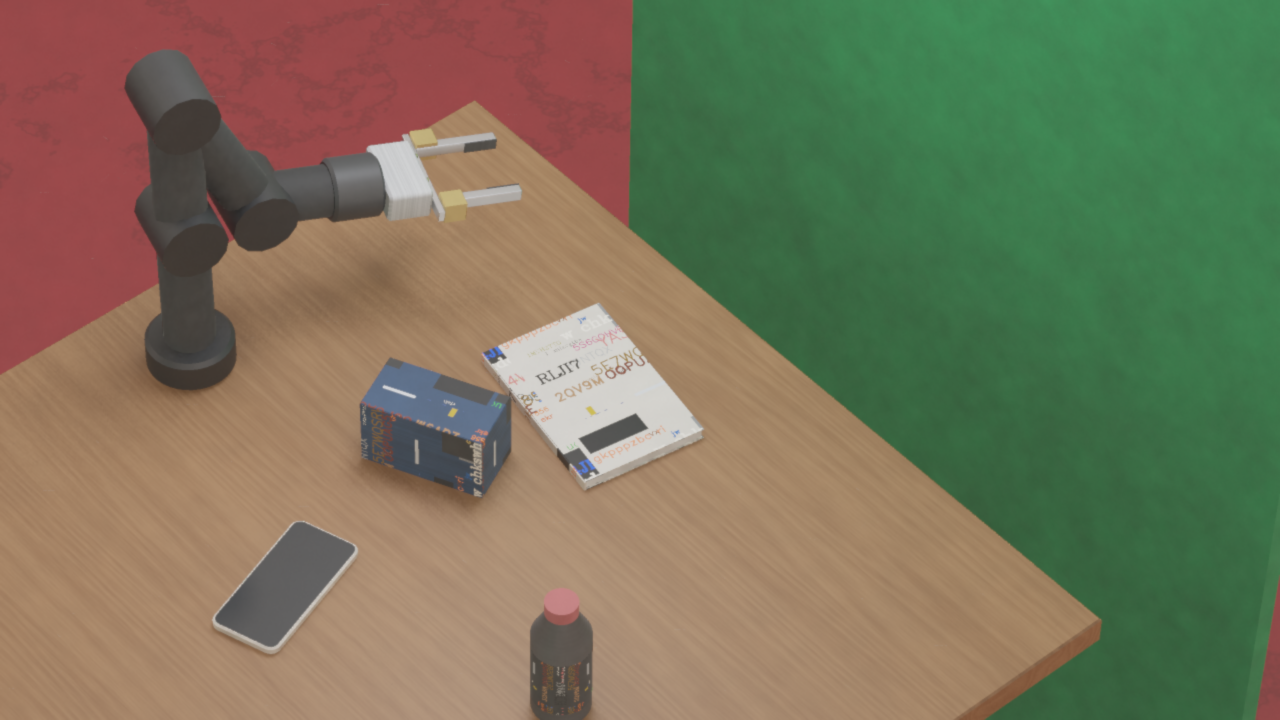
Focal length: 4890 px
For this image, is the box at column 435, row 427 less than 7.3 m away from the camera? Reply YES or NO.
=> YES
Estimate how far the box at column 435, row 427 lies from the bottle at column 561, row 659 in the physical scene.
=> about 0.30 m
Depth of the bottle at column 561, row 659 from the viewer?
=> about 4.14 m
